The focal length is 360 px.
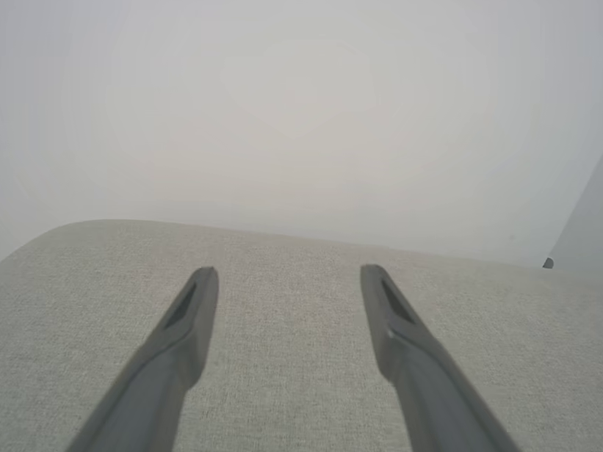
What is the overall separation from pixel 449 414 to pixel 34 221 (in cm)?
91.8

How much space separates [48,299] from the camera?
32.5cm

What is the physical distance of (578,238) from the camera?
2.423 ft

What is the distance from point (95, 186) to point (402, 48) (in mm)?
635

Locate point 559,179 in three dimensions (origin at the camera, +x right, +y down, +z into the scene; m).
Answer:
(0.499, -0.091, 0.696)

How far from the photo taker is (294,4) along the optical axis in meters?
0.554

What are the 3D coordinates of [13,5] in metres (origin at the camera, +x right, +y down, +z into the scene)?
(-0.477, -0.366, 0.552)

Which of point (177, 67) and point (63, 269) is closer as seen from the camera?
point (63, 269)

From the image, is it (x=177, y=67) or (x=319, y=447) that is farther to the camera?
(x=177, y=67)

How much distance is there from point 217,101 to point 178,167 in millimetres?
153

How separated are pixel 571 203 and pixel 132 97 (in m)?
0.871

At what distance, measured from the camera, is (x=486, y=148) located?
0.669 meters

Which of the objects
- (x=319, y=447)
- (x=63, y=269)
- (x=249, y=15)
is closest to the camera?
(x=319, y=447)

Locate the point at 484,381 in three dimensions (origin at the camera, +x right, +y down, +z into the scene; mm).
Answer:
(144, 122, 287)

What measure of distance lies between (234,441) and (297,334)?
4.04 inches

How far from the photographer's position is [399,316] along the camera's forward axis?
85 mm

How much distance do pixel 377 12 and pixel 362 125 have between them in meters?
0.182

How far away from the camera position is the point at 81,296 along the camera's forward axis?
0.333 meters

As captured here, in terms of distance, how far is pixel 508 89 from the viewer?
24.29 inches

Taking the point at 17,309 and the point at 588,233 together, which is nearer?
the point at 17,309

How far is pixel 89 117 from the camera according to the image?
647 mm

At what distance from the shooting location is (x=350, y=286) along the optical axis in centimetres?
38.5

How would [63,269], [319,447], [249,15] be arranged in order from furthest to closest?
[249,15]
[63,269]
[319,447]
